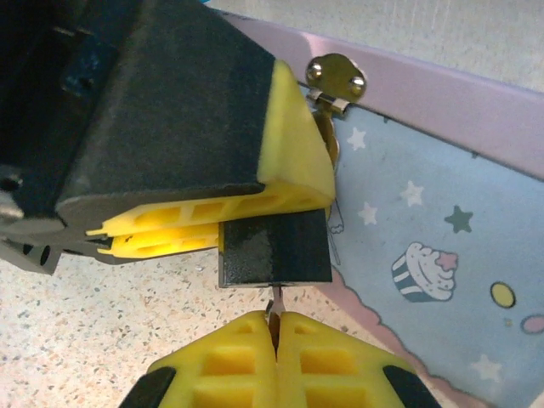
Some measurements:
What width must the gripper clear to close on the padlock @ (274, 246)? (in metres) 0.018 m.
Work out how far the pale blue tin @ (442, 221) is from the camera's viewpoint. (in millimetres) 90 mm.
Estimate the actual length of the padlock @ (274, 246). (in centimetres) 3.0 cm.
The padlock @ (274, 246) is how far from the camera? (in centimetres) 8.9 cm.
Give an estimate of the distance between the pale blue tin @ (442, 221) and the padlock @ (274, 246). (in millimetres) 46 mm.
